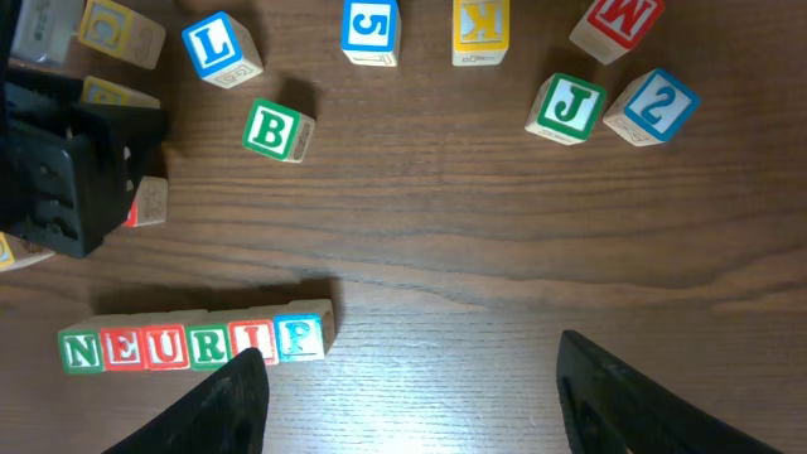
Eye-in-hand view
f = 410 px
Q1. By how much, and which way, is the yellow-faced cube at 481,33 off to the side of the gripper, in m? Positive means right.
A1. 0.04

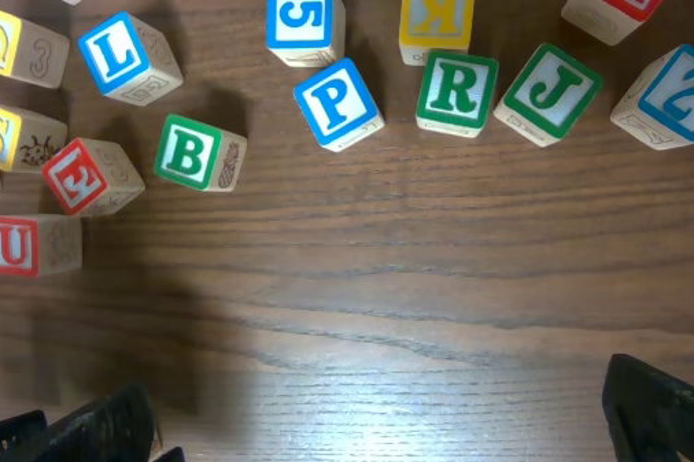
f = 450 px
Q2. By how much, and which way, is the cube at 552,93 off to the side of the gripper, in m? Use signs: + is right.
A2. 0.08

